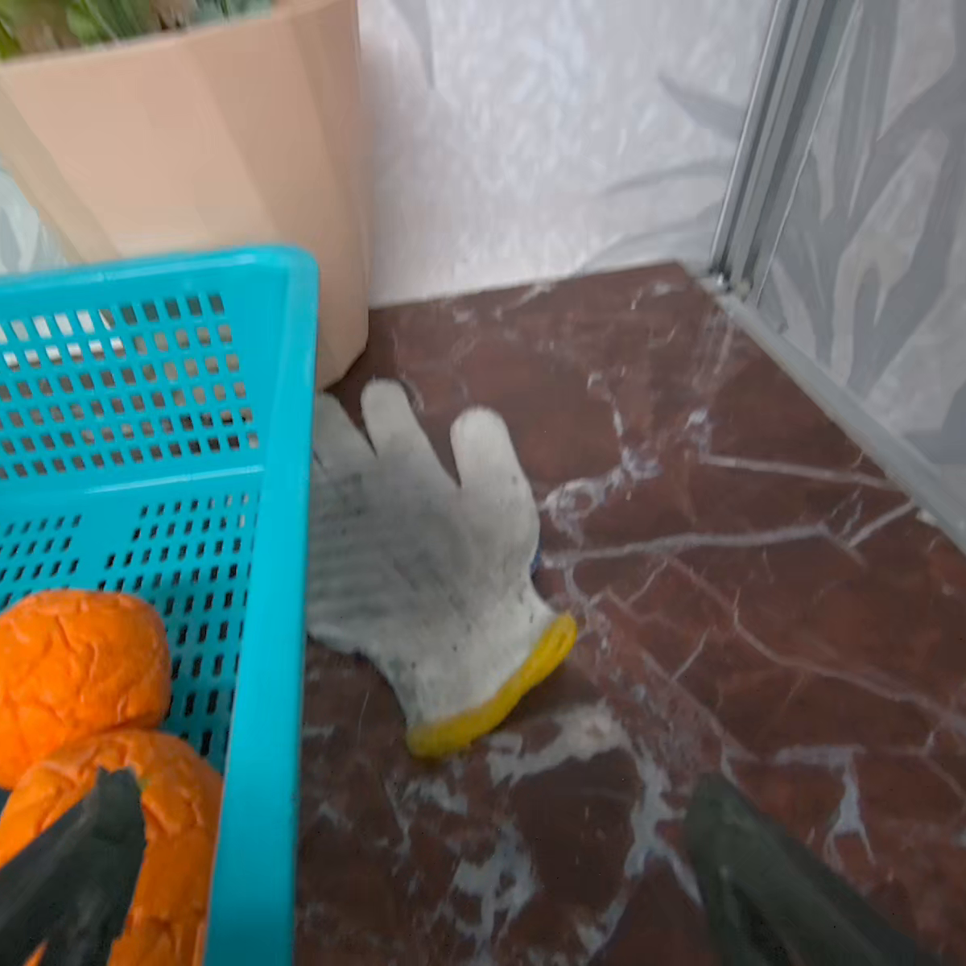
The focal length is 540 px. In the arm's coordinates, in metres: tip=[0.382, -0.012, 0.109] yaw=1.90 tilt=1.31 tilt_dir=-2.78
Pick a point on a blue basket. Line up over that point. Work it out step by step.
Blue basket: at (273, 502)
Going straight down, the gripper lands at: (449, 936)
Offset right in the image ≈ -0.034 m
Offset up in the image ≈ 0.064 m
Image right, in the arm's axes = (cos(yaw), sin(yaw)) = (cos(1.90), sin(1.90)) = (-0.323, 0.946)
Image up, in the arm's axes = (-sin(yaw), cos(yaw)) = (-0.946, -0.323)
Move = offset right × image right + offset up × image up = -0.034 × (-0.323, 0.946) + 0.064 × (-0.946, -0.323) = (-0.050, -0.053) m
Target = tip + move = (0.382, -0.012) + (-0.050, -0.053) = (0.332, -0.065) m
Length of the move = √((-0.050)² + (-0.053)²) = 0.073 m
Already lined up (within 0.02 m)? 0.073 ≥ 0.02, so no
